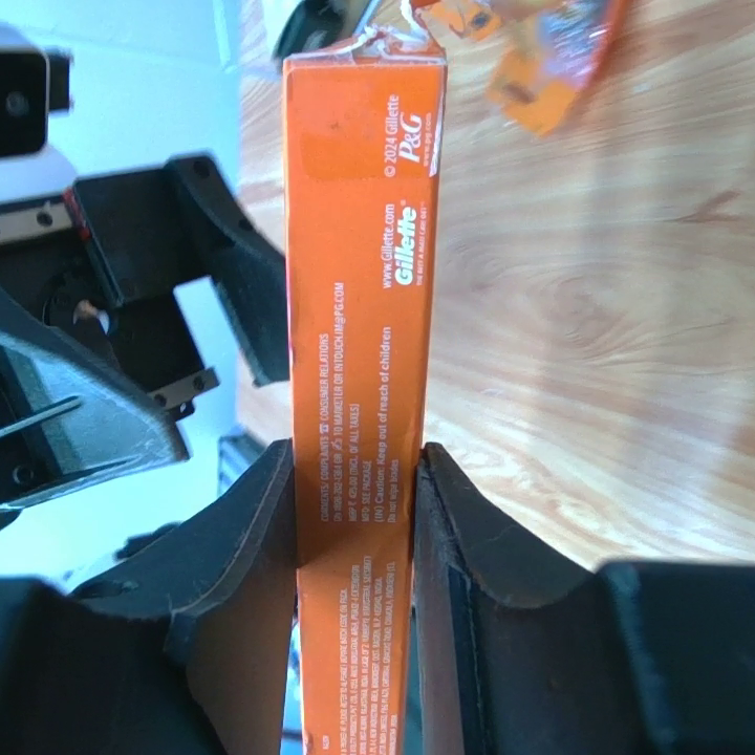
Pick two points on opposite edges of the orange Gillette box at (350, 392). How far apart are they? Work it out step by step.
Physical size ≈ 2.3 cm
Edge pixels: (293, 392), (425, 392)
Size in the image = 425 - 293 = 132 px
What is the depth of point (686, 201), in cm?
24.2
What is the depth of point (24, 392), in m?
0.210
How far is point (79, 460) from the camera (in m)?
0.203
